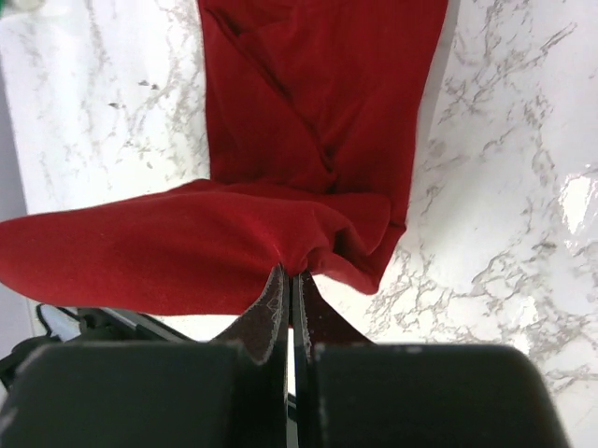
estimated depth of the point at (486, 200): 24.9 centimeters
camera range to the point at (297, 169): 30.3 centimeters
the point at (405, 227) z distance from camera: 27.8 centimeters
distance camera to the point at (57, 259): 17.5 centimeters
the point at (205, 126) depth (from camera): 36.9 centimeters
